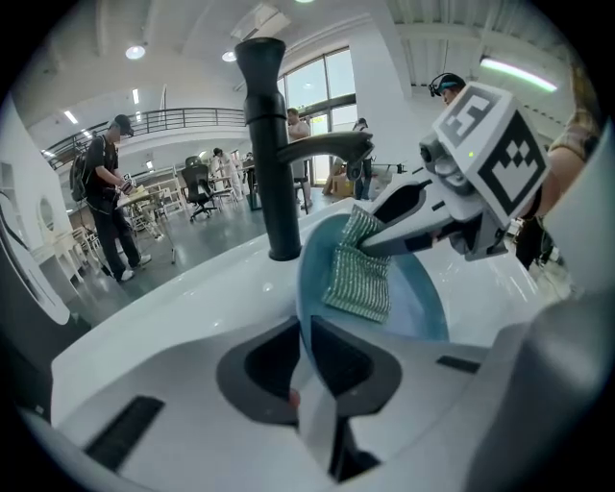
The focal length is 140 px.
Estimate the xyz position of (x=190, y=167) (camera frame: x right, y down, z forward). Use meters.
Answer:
(-1.939, -1.325, 1.878)

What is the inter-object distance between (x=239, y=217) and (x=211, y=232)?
0.564 meters

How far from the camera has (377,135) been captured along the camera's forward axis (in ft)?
8.533

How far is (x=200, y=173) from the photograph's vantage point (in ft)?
6.689

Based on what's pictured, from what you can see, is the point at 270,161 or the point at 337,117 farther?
the point at 337,117

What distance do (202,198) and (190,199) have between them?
0.222 m

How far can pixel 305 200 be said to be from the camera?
2143mm

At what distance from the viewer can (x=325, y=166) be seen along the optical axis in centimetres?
412.8

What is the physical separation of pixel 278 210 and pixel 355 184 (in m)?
3.235

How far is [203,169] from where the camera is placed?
204.5 centimetres

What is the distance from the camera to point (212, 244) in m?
1.368

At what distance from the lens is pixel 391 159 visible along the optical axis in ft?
8.710

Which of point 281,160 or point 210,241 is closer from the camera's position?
point 281,160

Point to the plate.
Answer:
[423,298]

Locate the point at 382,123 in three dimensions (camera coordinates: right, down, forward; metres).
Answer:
(1.694, -2.713, 2.399)

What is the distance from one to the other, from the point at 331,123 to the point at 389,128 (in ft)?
5.707

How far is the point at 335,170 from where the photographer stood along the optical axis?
315.0 cm

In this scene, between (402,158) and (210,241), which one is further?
(402,158)
